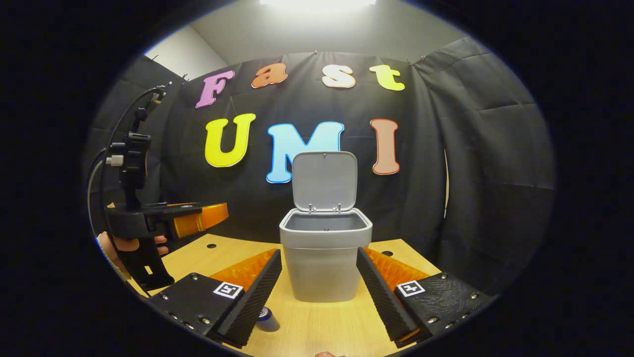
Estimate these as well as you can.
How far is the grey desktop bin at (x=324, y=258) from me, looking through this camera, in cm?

around 28.9 cm

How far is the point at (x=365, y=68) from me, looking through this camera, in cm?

around 65.5 cm

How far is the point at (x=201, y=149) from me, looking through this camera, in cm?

around 66.0 cm

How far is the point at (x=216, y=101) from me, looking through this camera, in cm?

around 66.1 cm

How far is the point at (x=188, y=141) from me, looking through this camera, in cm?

around 65.1 cm

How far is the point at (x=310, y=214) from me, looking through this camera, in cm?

around 46.5 cm

